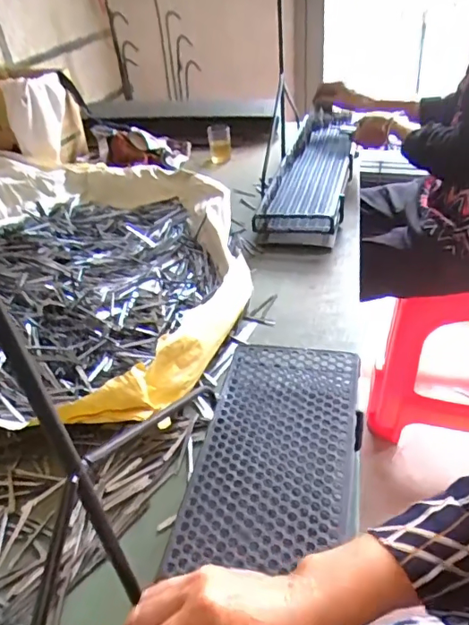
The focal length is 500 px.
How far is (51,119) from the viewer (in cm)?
130.1

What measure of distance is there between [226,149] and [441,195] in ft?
2.04

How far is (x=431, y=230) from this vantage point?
99.0cm

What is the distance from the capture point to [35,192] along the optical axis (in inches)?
45.54

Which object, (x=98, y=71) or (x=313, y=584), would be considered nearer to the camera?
(x=313, y=584)

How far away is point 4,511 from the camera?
20.40 inches

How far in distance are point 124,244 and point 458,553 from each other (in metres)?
0.81

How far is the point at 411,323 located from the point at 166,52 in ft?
5.08

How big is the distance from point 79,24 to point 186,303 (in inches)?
71.52

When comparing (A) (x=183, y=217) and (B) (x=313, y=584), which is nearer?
(B) (x=313, y=584)

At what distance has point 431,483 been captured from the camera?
127.4cm

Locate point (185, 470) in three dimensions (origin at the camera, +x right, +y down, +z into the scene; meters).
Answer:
(-0.053, 0.173, 0.546)

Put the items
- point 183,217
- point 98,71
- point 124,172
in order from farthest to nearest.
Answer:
point 98,71 → point 124,172 → point 183,217

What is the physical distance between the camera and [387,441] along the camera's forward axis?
1.34m

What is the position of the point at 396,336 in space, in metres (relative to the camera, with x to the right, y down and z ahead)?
(0.379, 0.055, 1.163)

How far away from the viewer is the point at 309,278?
86.1 cm

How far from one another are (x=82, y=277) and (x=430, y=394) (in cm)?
108.9

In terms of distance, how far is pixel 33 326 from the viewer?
27.12 inches

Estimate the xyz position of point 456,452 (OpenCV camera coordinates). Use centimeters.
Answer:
(54.8, 34.7, 123.4)

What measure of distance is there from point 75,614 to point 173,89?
1.99m

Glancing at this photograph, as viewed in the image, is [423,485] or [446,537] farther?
[423,485]

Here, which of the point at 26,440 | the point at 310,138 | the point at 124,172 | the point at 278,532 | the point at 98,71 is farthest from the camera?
the point at 98,71

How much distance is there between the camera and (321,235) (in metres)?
0.92
